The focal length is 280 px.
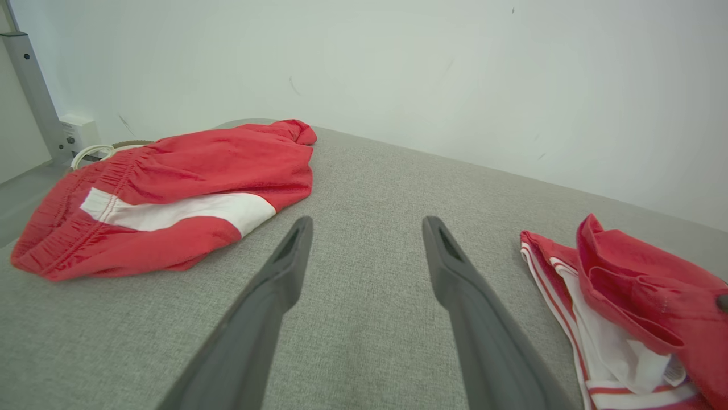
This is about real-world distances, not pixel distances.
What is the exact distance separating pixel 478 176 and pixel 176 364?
0.39 m

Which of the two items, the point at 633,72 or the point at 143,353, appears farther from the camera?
the point at 633,72

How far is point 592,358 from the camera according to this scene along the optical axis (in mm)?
179

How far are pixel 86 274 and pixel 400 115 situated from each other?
1.837ft

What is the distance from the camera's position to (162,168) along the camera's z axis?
0.666 ft

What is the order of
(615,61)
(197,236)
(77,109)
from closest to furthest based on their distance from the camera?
(197,236) → (615,61) → (77,109)

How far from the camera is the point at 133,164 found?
19.6cm

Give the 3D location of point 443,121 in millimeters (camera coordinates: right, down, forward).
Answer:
(175, -205, 587)

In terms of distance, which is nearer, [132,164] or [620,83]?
[132,164]

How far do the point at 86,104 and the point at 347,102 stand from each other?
0.69 metres

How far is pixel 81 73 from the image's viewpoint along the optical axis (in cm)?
62.8

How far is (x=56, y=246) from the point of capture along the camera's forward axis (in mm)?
163

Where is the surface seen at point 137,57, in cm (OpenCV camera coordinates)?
(-50.9, -36.0, 59.5)

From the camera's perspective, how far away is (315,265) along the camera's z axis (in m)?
0.21

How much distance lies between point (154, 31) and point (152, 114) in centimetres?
19.2

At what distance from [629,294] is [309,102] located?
1.979 feet

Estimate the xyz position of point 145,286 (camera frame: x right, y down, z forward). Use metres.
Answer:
(-0.142, 0.046, 0.174)

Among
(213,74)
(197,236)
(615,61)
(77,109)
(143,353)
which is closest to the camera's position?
(143,353)

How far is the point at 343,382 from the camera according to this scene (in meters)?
0.15

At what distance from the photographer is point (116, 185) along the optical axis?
0.19 meters

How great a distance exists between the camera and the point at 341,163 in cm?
33.8

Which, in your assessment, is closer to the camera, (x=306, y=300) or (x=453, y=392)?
(x=453, y=392)

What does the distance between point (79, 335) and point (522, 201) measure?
426 mm
